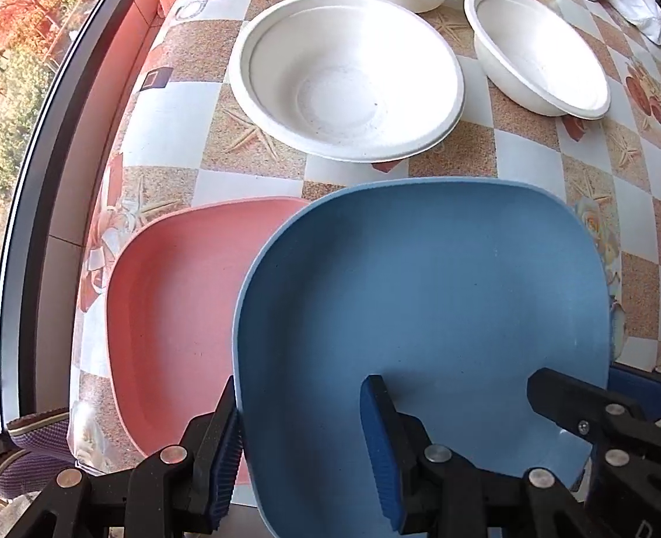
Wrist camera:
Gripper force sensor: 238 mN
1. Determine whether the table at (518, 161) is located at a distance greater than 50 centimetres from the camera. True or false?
false
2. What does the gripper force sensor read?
238 mN
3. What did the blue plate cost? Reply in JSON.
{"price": null, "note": "can't tell from the photo"}
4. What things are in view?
Plates, bowls, a patterned tablecloth and black grippers.
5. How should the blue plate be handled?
Grip it gently by the rim and keep it level while moving it.
